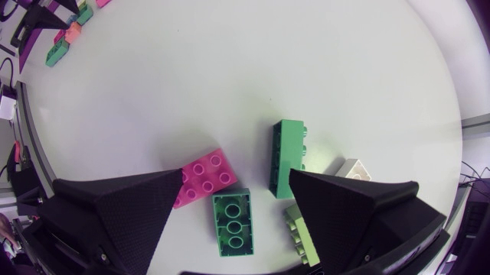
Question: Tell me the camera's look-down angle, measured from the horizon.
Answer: 85°

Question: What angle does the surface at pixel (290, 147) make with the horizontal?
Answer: 0°

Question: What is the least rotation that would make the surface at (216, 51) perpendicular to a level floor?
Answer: 90°

